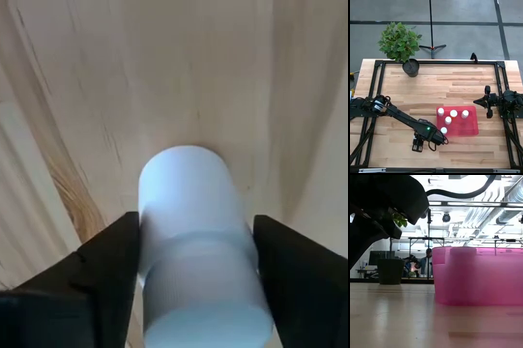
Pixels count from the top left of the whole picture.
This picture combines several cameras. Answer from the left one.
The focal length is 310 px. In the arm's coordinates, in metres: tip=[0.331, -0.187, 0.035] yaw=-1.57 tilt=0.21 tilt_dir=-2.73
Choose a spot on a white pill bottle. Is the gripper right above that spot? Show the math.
White pill bottle: pixel (190, 207)
Spot straight below the gripper: (201, 231)
Offset right in the picture: about -0.004 m
Offset up in the picture: about 0.013 m
Picture right, in the arm's axes = (cos(yaw), sin(yaw)) = (cos(-1.57), sin(-1.57)) = (0.001, -1.000)
Picture up, in the arm's axes = (-sin(yaw), cos(yaw)) = (1.000, 0.001)
Move = offset right * picture right + offset up * picture up = -0.004 * (0.001, -1.000) + 0.013 * (1.000, 0.001) = (0.013, 0.004) m
Target = tip + move = (0.331, -0.187) + (0.013, 0.004) = (0.344, -0.183) m
Length of the move = sqrt(0.013^2 + 0.004^2) = 0.014 m
Lined up (within 0.02 m)? 0.014 < 0.02, so yes
